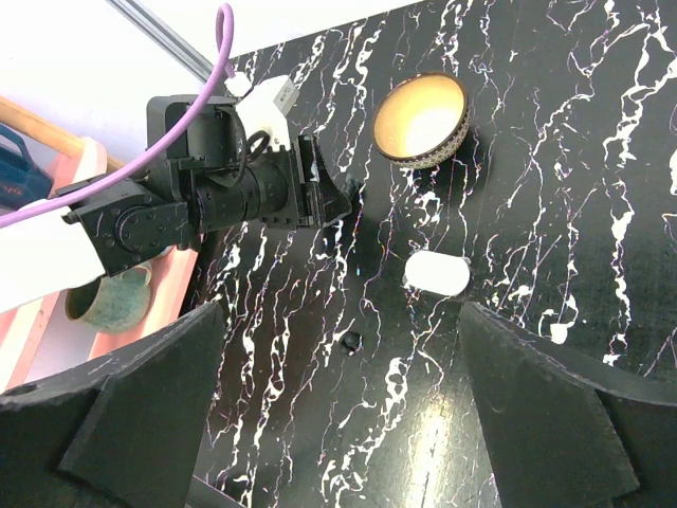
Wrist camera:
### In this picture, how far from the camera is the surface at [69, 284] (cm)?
About 30.0cm

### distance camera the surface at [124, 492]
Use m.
About 0.083m

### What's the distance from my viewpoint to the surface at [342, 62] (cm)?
About 63.9cm

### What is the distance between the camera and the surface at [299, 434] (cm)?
About 46.1cm

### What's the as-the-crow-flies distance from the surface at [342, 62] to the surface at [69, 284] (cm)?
About 50.8cm

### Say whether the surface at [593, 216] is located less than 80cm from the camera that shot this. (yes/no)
Yes

